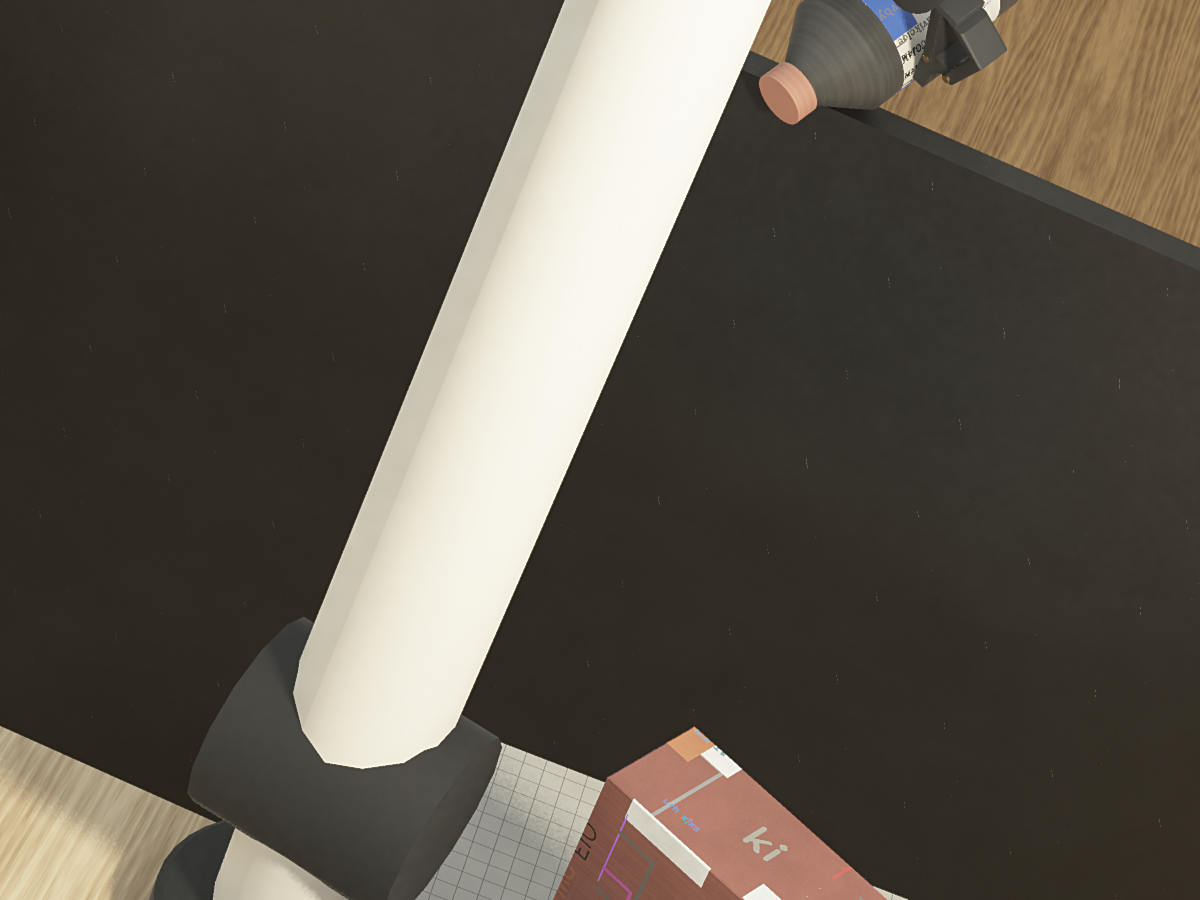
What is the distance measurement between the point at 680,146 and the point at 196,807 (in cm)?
97.2

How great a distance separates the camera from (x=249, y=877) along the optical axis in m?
2.091

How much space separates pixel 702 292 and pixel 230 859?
44.8cm

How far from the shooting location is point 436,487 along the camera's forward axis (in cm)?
193.2

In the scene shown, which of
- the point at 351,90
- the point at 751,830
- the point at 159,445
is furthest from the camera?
the point at 159,445

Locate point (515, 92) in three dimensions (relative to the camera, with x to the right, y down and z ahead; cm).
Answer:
(-4.5, -19.1, 232.0)

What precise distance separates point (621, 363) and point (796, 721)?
0.255m

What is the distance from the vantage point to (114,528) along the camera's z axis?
257.7 centimetres

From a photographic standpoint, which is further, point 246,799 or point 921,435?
point 921,435

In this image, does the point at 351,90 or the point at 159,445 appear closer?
the point at 351,90

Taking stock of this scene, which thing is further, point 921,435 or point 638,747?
point 638,747

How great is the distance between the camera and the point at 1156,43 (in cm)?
437.1

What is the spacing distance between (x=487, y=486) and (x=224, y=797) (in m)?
0.233

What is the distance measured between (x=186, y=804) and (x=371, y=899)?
66.5 centimetres

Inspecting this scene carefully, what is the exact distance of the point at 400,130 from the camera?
7.726ft

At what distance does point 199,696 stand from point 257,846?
1.851ft

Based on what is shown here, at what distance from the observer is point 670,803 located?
6.616 feet

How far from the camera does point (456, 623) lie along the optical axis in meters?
1.977

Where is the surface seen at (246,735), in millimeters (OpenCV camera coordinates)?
(-166, 134, 2036)

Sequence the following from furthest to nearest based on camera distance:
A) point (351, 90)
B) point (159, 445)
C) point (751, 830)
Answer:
point (159, 445) → point (351, 90) → point (751, 830)

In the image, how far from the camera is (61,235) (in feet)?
8.077

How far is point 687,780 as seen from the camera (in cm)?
203.1

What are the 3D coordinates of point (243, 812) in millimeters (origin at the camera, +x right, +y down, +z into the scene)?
(-169, 172, 2052)
